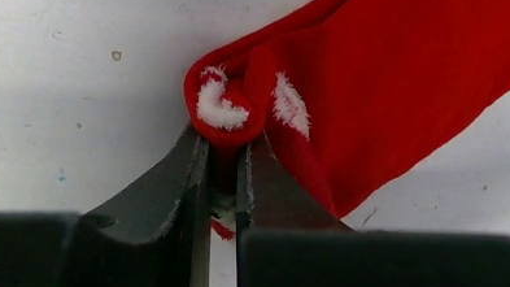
Suppose the robot wants the red socks seen at (461, 26) to leave its view as fast as possible. Should it rotate the camera right or left?
Answer:
Left.
Would rotating the camera to the left push the red socks seen at (461, 26) further from the centre of view?
Answer:
Yes.
